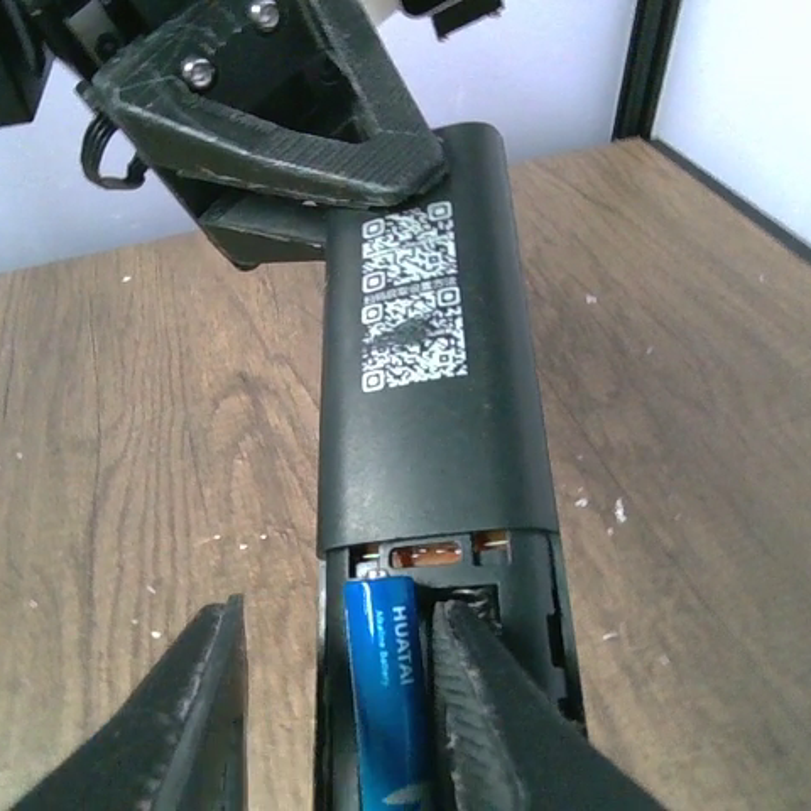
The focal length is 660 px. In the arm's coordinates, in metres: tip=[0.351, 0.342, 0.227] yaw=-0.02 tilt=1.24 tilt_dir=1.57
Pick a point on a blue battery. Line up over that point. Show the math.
Blue battery: at (381, 604)
Where the gripper would land: (367, 643)
Offset right in the image ~ 0.002 m
Offset up in the image ~ 0.001 m
Image right, in the arm's axes = (cos(yaw), sin(yaw)) = (cos(-0.02), sin(-0.02)) = (1.000, -0.020)
Image up, in the arm's axes = (-sin(yaw), cos(yaw)) = (0.020, 1.000)
Move = offset right * image right + offset up * image up = 0.002 * (1.000, -0.020) + 0.001 * (0.020, 1.000) = (0.002, 0.001) m
Target = tip + move = (0.351, 0.342) + (0.002, 0.001) = (0.353, 0.343) m
Distance to move = sqrt(0.002**2 + 0.001**2) = 0.002 m
Already lined up (within 0.02 m)? 0.002 < 0.02, so yes
